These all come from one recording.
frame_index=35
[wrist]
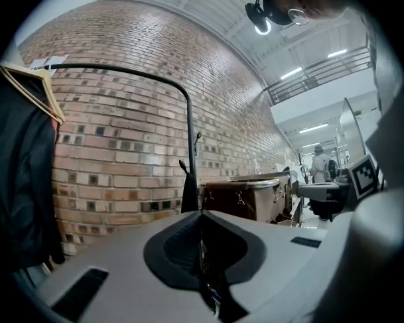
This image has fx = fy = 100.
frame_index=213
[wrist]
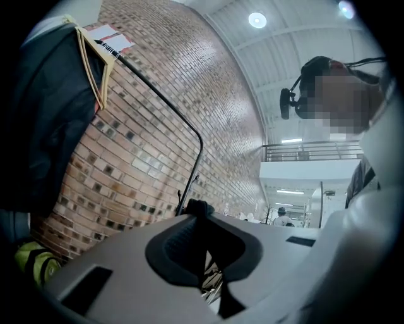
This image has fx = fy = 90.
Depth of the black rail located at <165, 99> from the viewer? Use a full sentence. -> Measured from the camera, the black rail located at <165, 99> is 19.0 inches away.
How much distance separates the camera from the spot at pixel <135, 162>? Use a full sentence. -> The scene depth at the spot at pixel <135, 162> is 21.7 inches.
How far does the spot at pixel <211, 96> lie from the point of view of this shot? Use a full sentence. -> From the viewpoint of this photo, the spot at pixel <211, 96> is 45.9 inches away.
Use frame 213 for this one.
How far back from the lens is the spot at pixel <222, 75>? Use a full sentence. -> Looking through the camera, the spot at pixel <222, 75> is about 57.5 inches away.
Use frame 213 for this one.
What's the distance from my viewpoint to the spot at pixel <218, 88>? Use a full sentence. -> Seen from the camera, the spot at pixel <218, 88> lies at a depth of 51.8 inches.
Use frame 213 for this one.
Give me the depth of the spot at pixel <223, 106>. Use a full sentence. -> The distance between the camera and the spot at pixel <223, 106> comes out to 55.5 inches.
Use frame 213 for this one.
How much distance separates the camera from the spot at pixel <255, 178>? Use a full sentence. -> The distance from the camera to the spot at pixel <255, 178> is 113.4 inches.
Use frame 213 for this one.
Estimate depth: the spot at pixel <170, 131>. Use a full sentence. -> The image puts the spot at pixel <170, 131> at a depth of 29.2 inches.
